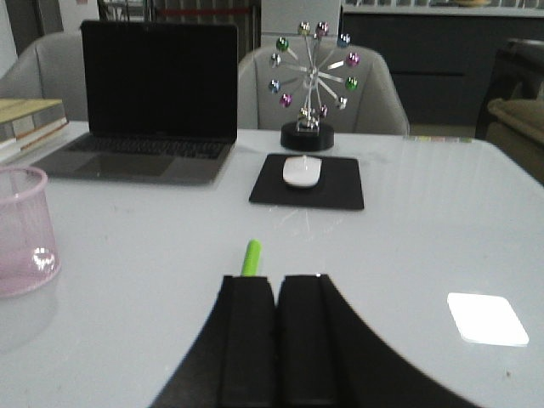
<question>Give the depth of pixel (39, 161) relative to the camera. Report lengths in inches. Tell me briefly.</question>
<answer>Along the camera's viewing axis, pixel (39, 161) is 27.4in out.</answer>
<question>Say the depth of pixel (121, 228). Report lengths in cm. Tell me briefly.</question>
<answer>In camera coordinates, pixel (121, 228) has a depth of 52.7cm.</answer>
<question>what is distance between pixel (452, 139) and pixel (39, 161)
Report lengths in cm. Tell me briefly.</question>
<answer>Between pixel (452, 139) and pixel (39, 161), the distance is 77.7cm.</answer>
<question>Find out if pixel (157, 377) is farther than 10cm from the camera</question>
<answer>yes</answer>
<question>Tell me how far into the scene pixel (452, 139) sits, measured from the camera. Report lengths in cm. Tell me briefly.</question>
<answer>Pixel (452, 139) has a depth from the camera of 86.8cm.</answer>
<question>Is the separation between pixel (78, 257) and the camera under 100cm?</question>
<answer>yes</answer>
